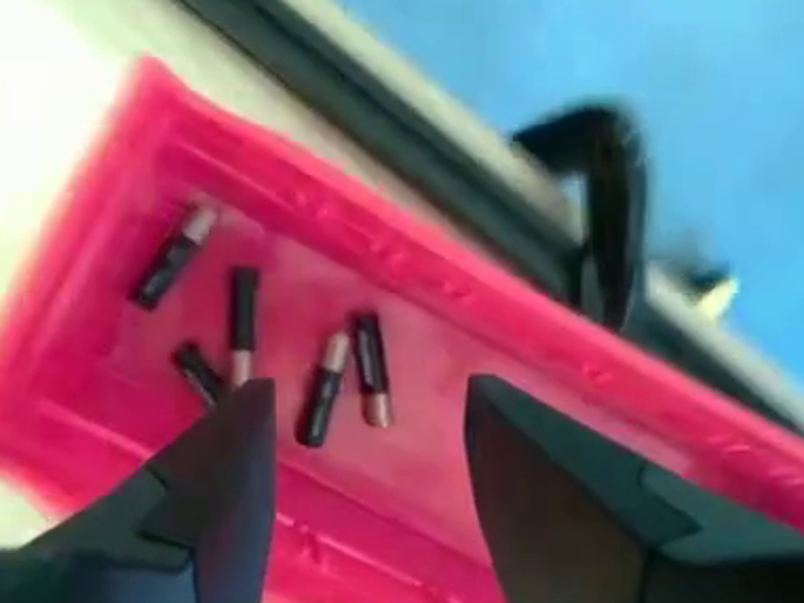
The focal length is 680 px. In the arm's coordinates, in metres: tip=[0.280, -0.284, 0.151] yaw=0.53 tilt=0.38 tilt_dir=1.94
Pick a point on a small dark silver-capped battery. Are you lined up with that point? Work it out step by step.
Small dark silver-capped battery: at (176, 251)
Going straight down, the gripper lands at: (310, 358)
Error right in the picture ≈ -0.050 m
Error up in the picture ≈ 0.040 m
Picture right, in the arm's axes = (cos(yaw), sin(yaw)) = (cos(0.53), sin(0.53)) = (0.863, 0.506)
Picture up, in the arm's axes = (-sin(yaw), cos(yaw)) = (-0.506, 0.863)
Move = error right · picture right + error up · picture up = -0.050 · (0.863, 0.506) + 0.040 · (-0.506, 0.863) = (-0.063, 0.009) m
New position = tip + move = (0.280, -0.284) + (-0.063, 0.009) = (0.217, -0.275) m
Length of the move = √((-0.063)² + 0.009²) = 0.064 m
Lined up (within 0.02 m)? 0.064 ≥ 0.02, so no
